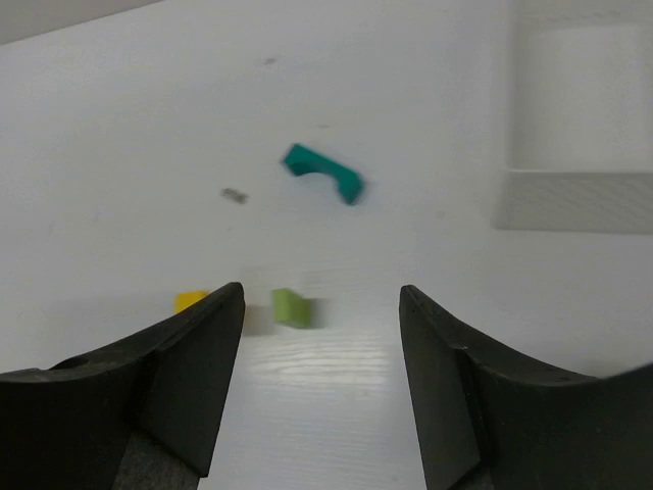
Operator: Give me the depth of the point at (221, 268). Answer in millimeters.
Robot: The point at (221, 268) sits about 378 millimeters away.
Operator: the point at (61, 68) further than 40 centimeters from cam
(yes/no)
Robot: Yes
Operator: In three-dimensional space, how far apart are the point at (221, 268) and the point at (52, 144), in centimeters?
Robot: Around 30.4 centimeters.
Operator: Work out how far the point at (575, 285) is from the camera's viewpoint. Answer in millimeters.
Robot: Roughly 296 millimeters.
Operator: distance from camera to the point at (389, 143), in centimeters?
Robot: Estimated at 37.0 centimeters.
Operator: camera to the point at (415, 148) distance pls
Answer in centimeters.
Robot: The camera is 36.2 centimeters from the point at (415, 148).
